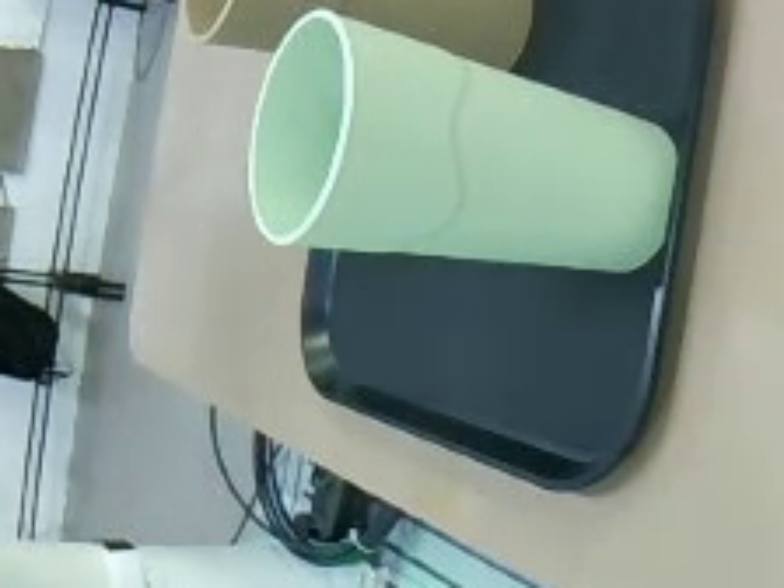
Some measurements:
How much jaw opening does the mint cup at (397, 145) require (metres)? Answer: around 0.072 m
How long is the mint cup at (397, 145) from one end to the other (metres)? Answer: around 0.172 m
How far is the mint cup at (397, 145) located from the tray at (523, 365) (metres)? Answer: around 0.192 m
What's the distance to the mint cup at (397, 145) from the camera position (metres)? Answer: around 0.430 m
